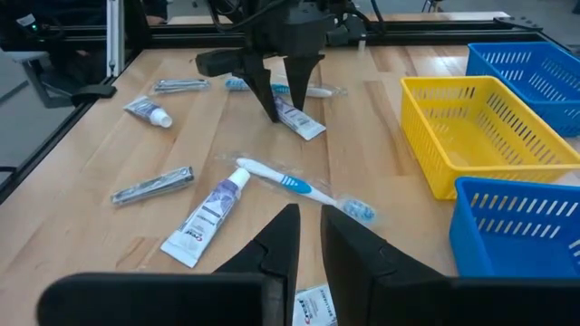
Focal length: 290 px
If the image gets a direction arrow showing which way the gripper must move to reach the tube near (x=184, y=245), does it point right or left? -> left
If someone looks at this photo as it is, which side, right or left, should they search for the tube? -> left
